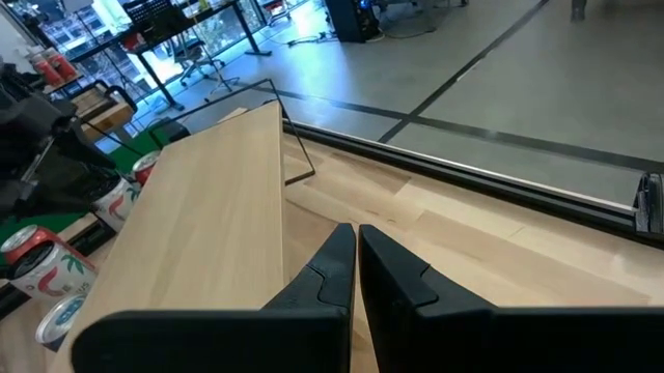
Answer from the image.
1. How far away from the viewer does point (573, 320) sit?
Approximately 0.03 m.
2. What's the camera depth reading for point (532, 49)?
Approximately 2.11 m.
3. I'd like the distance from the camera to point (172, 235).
Approximately 0.31 m.
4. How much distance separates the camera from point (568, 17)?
Approximately 2.25 m.
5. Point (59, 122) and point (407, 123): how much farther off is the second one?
Approximately 1.55 m.
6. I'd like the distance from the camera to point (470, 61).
Approximately 2.24 m.
